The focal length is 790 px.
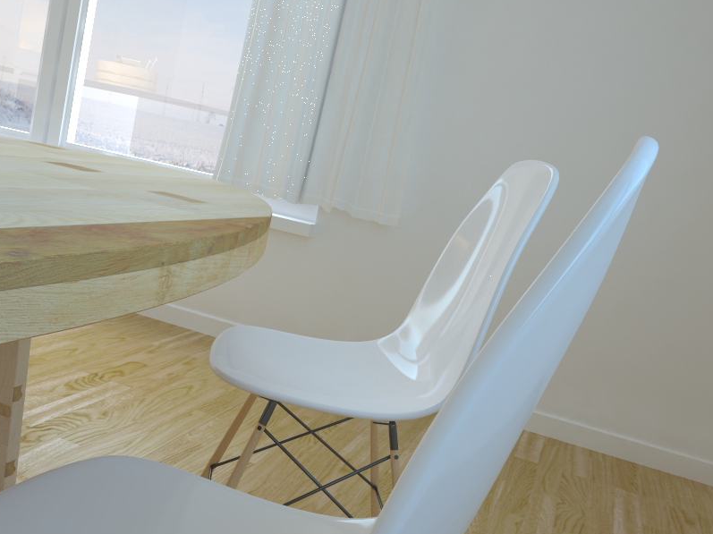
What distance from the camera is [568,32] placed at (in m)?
2.73

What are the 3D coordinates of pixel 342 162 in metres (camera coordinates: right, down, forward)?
(-0.05, -0.38, 2.88)

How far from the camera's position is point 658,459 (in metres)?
2.75

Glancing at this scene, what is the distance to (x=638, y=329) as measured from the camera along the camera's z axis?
108 inches

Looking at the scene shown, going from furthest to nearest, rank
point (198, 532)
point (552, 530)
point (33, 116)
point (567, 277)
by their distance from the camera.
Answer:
point (33, 116) > point (552, 530) > point (198, 532) > point (567, 277)

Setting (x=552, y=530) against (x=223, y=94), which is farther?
(x=223, y=94)

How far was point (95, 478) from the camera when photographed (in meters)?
0.82

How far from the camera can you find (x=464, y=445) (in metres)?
0.42

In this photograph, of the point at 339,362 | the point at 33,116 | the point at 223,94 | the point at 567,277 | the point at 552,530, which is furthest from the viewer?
the point at 33,116

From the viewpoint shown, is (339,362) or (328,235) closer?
(339,362)

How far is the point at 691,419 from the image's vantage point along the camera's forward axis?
2.71 metres

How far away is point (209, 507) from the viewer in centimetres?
83

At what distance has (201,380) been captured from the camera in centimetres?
266

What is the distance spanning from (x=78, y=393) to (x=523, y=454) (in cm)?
141

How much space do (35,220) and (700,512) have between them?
2293 millimetres

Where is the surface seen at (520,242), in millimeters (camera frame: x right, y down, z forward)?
(253, -38, 1233)

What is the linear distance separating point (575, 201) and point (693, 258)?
422mm

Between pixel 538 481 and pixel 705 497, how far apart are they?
0.60 meters

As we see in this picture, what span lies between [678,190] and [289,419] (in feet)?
4.88

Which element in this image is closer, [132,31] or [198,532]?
[198,532]

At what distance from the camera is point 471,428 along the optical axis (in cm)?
41

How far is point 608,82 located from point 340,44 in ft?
3.13

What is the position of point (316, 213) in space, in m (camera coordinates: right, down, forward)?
(-0.16, -0.21, 3.13)
